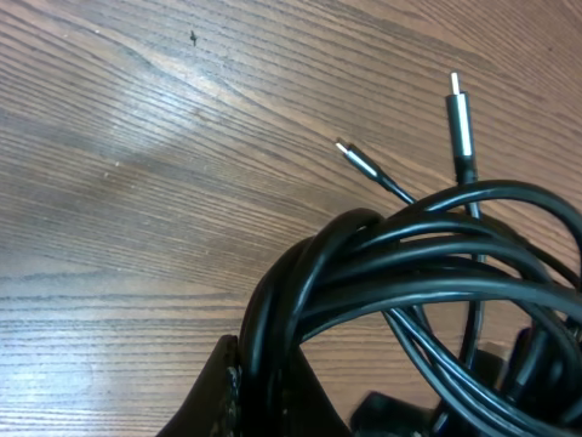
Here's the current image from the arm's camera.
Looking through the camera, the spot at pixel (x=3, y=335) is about 26.7 cm away.
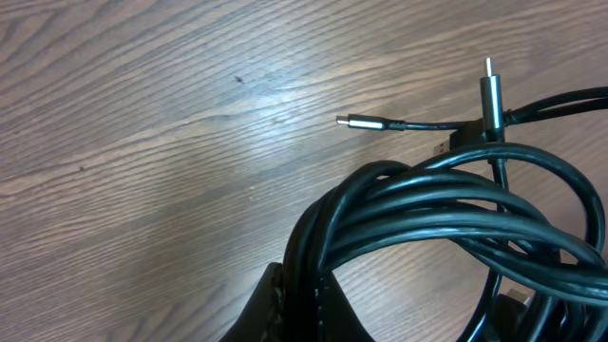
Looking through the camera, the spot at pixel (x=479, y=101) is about 35.6 cm away.
